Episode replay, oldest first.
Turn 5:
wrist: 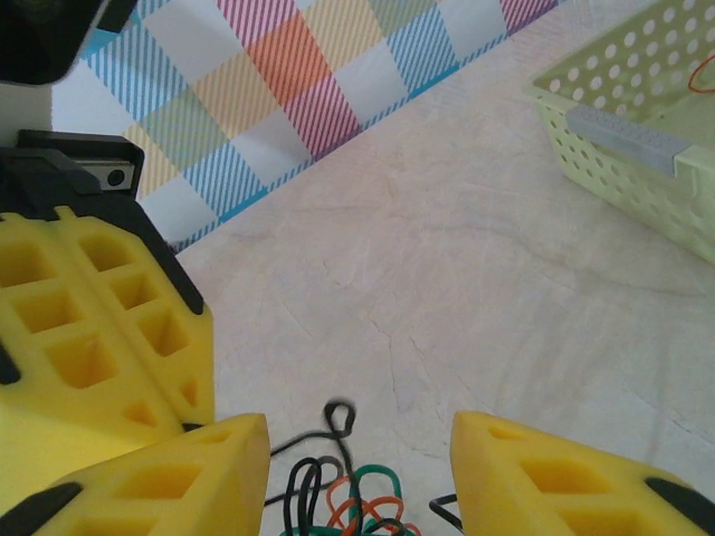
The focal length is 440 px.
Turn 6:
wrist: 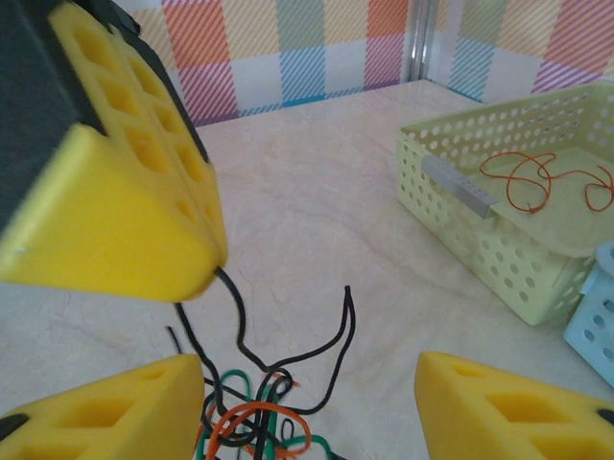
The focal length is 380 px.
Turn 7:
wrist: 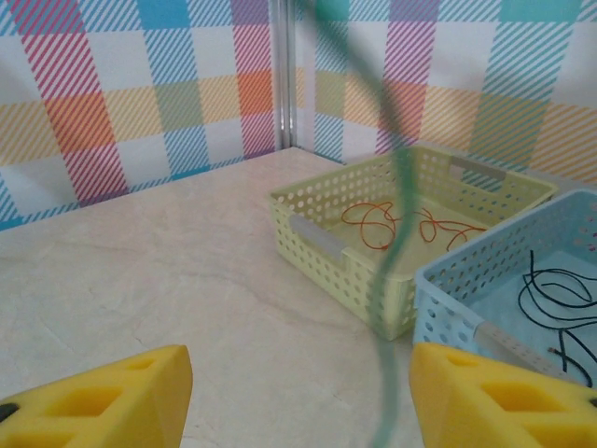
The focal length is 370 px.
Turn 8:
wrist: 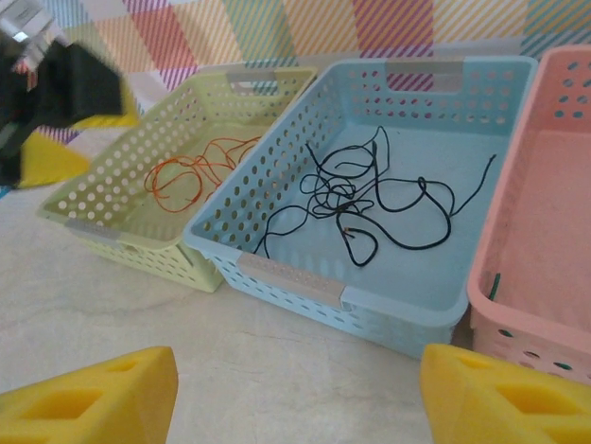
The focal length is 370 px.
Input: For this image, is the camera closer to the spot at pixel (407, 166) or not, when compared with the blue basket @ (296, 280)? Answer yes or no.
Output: No.
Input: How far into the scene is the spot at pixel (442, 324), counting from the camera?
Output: 18.9 centimeters.
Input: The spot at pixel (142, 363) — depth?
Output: 7.9 centimeters.
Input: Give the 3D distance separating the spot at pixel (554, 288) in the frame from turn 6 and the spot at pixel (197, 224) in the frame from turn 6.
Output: 25.6 centimeters.
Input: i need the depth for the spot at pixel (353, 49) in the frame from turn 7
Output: 65.8 centimeters.
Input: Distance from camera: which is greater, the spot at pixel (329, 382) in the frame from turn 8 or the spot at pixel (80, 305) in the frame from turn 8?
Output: The spot at pixel (80, 305) in the frame from turn 8.
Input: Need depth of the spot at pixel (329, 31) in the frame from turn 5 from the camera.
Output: 58.7 centimeters.
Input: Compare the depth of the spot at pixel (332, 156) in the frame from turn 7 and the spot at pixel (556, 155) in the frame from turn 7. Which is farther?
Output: The spot at pixel (332, 156) in the frame from turn 7.
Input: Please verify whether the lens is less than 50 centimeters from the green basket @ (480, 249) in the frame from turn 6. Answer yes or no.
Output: Yes.
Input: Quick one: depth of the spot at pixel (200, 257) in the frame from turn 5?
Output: 57.9 centimeters.
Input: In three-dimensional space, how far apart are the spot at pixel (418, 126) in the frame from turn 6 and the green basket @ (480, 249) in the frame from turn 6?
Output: 14.3 centimeters.
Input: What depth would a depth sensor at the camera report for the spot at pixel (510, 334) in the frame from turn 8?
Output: 20.4 centimeters.
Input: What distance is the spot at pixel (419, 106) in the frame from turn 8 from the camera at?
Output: 41.7 centimeters.
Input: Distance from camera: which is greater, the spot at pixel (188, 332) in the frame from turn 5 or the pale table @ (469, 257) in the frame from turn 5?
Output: The pale table @ (469, 257) in the frame from turn 5.
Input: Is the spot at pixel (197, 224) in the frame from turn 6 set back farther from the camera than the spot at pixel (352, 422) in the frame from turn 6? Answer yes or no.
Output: No.
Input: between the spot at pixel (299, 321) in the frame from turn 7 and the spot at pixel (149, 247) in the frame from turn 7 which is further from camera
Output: The spot at pixel (149, 247) in the frame from turn 7.
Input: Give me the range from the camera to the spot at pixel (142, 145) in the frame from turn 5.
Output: 59.6 centimeters.
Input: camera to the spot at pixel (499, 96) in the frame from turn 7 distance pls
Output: 49.6 centimeters.
